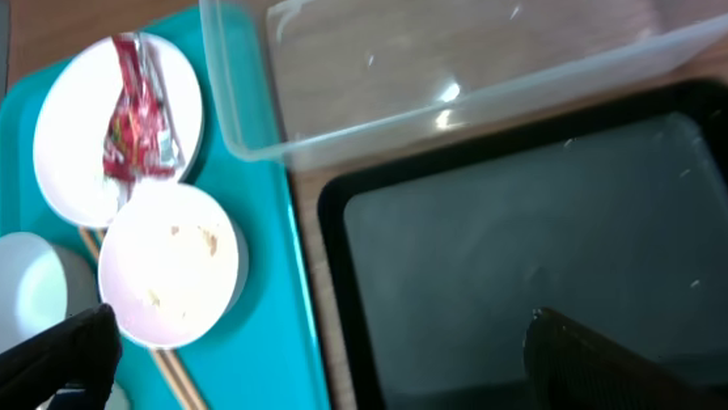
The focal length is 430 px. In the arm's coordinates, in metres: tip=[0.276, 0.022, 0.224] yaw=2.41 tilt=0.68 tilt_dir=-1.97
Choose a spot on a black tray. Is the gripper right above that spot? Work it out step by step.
Black tray: at (533, 253)
Where the gripper would land: (400, 282)
Error right in the picture ≈ 0.091 m
Error up in the picture ≈ 0.021 m
Picture right, in the arm's axes = (cos(yaw), sin(yaw)) = (cos(2.41), sin(2.41)) = (-0.744, 0.668)
Picture up, in the arm's axes = (-sin(yaw), cos(yaw)) = (-0.668, -0.744)
Move = error right · picture right + error up · picture up = 0.091 · (-0.744, 0.668) + 0.021 · (-0.668, -0.744) = (-0.082, 0.045) m
New position = tip + move = (0.276, 0.022) + (-0.082, 0.045) = (0.194, 0.067) m
Distance to move = √((-0.082)² + 0.045²) = 0.094 m
Lined up (within 0.02 m)? 0.094 ≥ 0.02, so no
